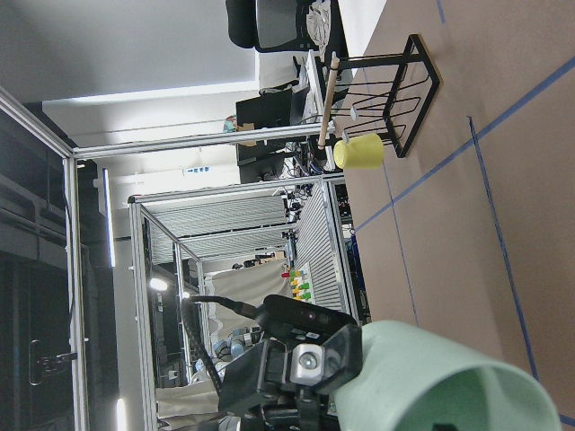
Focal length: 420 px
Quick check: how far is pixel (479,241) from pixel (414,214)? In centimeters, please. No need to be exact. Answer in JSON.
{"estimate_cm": 25}
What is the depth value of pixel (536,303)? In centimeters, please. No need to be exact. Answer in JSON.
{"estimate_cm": 56}
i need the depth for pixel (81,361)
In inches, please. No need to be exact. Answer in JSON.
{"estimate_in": 49}
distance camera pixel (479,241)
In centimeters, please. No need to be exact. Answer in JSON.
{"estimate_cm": 67}
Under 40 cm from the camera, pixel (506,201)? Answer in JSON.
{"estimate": false}
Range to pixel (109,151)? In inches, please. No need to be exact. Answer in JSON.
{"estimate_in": 55}
